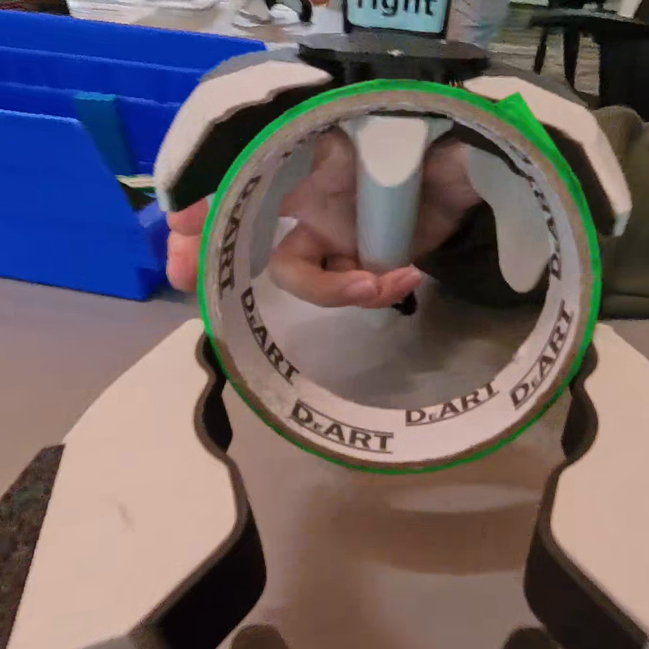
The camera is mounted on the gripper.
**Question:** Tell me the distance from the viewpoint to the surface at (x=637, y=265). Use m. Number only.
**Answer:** 0.296

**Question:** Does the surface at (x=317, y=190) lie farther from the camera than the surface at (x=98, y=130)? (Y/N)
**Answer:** N

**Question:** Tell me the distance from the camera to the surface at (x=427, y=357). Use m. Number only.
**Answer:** 0.274

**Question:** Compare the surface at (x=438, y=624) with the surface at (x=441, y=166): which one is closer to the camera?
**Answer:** surface at (x=438, y=624)

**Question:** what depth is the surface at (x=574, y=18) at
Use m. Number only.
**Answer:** 0.990

